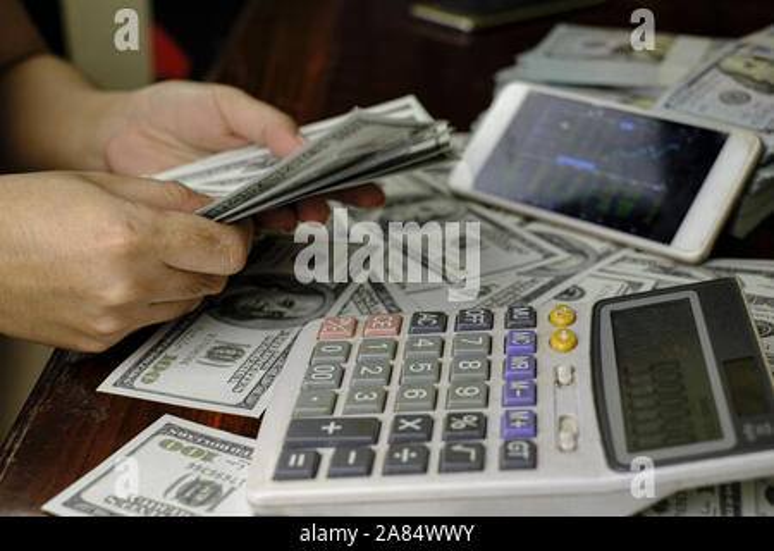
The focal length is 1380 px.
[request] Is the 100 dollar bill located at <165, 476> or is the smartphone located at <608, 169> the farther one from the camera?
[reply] smartphone
